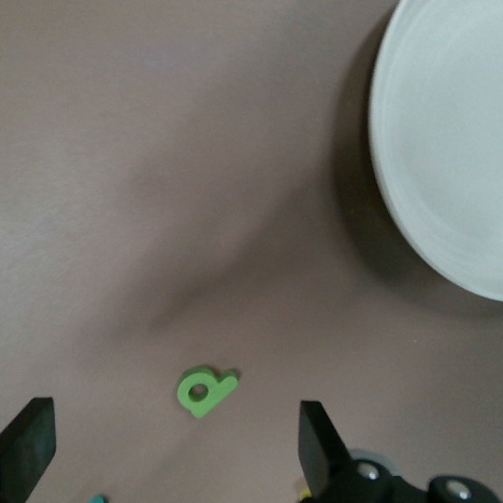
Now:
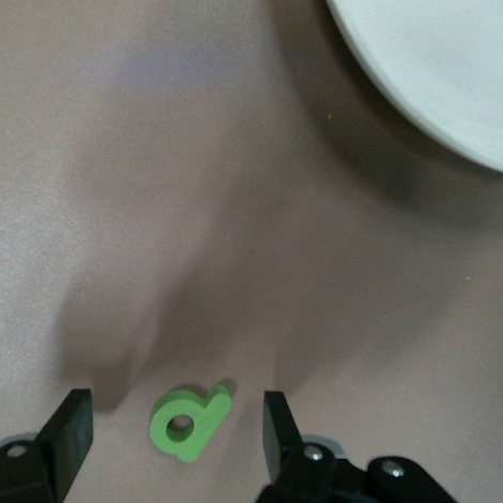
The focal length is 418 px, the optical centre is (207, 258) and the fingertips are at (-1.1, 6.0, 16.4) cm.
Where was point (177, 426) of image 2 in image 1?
[195, 391]
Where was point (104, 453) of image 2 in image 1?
[139, 397]
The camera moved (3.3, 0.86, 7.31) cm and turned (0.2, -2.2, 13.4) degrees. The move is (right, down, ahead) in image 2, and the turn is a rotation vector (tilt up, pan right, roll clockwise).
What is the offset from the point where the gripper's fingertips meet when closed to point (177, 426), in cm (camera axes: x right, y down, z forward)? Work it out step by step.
In image 1: (195, 391)
Lens distortion: small
Corrected for the turn = (195, 391) rotated by (-0.2, 2.2, -13.4) degrees = (242, 390)
Shift in x = 242 - 177 = 65 px
Pixels from centre = 242 - 207 = 35 px
Depth = (focal length * move right - pixels from centre * move ahead) / shift = (418 * 3.3 - 35 * 7.31) / 65 = (1379.4 - 255.85) / 65 = 1123.55 / 65 = 17.3 cm
Right of the camera = (x - centre x) * depth / focal length = (177 - 207) * 17.3 / 418 = -1.2 cm
Down from the camera = (y - centre y) * depth / focal length = (426 - 258) * 17.3 / 418 = 7.0 cm
Offset = (right, down, depth) - fingertips = (-1.2, 7.0, 17.3) - (-1.1, 6.0, 16.4) = (-0.1, 1.0, 0.9) cm
If I closed now, would that point be between the fingertips? maybe
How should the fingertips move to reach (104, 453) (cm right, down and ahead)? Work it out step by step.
In image 1: (139, 397)
Lens distortion: small
Corrected for the turn = (139, 397) rotated by (-0.2, 2.2, -13.4) degrees = (189, 408)
Shift in x = 189 - 104 = 85 px
Pixels from centre = 189 - 207 = -18 px
Depth = (focal length * move right - pixels from centre * move ahead) / shift = (418 * 3.3 - (-18) * 7.31) / 85 = (1379.4 - (-131.58)) / 85 = 1510.98 / 85 = 17.8 cm
Right of the camera = (x - centre x) * depth / focal length = (104 - 207) * 17.8 / 418 = -4.4 cm
Down from the camera = (y - centre y) * depth / focal length = (453 - 258) * 17.8 / 418 = 8.3 cm
Offset = (right, down, depth) - fingertips = (-4.4, 8.3, 17.8) - (-1.1, 6.0, 16.4) = (-3.3, 2.3, 1.4) cm
If I closed now, would that point be between the fingertips? no
